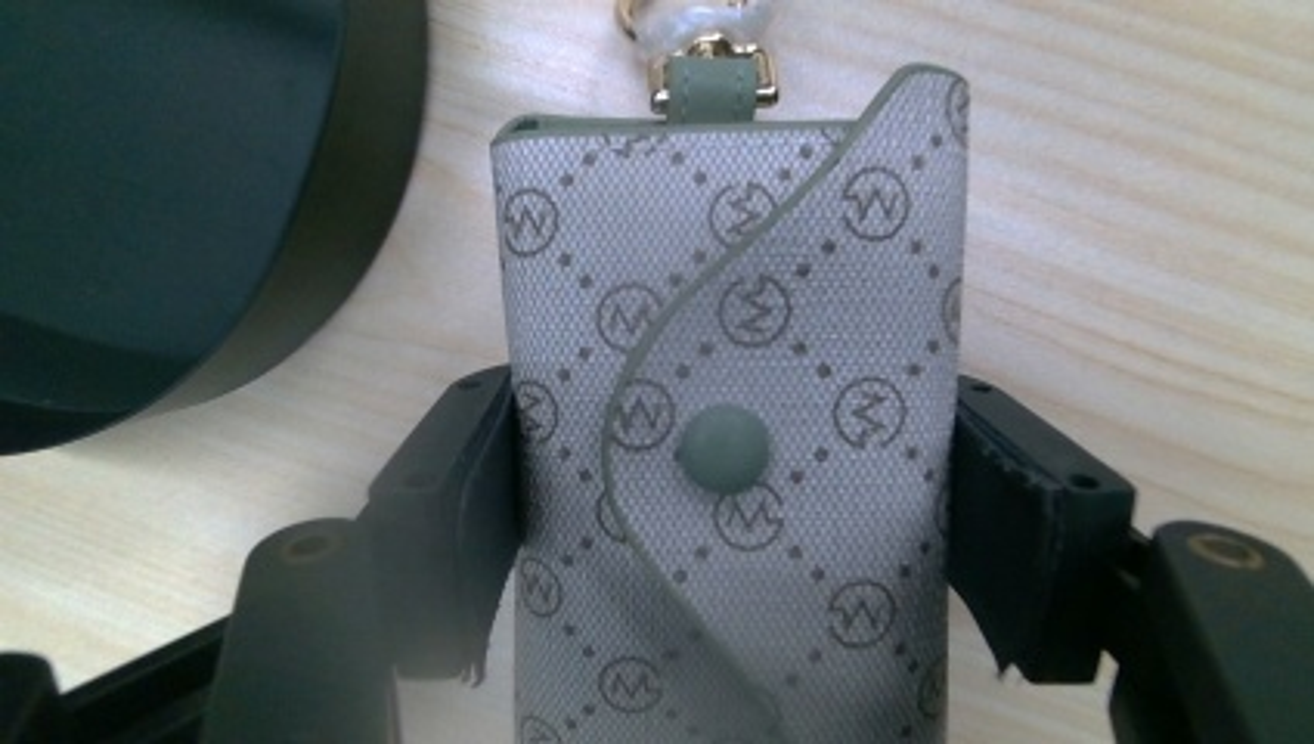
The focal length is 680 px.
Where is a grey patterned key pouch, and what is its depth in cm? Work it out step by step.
Pixel: (729, 451)
Endpoints: (519, 404), (952, 404)
Size in pixels = 952 - 519 = 433 px
Physical size: about 5.3 cm
Distance from the camera = focal length * physical size / size in pixels = 680 * 5.3 / 433 = 8.3 cm
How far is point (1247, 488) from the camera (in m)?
0.126
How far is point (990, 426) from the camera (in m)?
0.081
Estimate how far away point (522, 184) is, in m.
0.079
